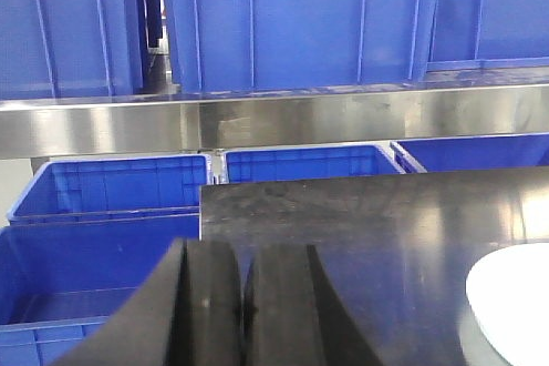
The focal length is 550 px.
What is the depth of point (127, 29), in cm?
64.2
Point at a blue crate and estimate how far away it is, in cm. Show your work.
Location: (303, 17)
Edges: (167, 22), (433, 11)
Apparent size = √((433 - 167)² + (22 - 11)²) = 266 px
True size ≈ 32.0 cm
Distance = focal length × true size / apparent size = 550 × 32.0 / 266 = 66.2 cm
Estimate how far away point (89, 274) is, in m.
1.16
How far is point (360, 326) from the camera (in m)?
0.41
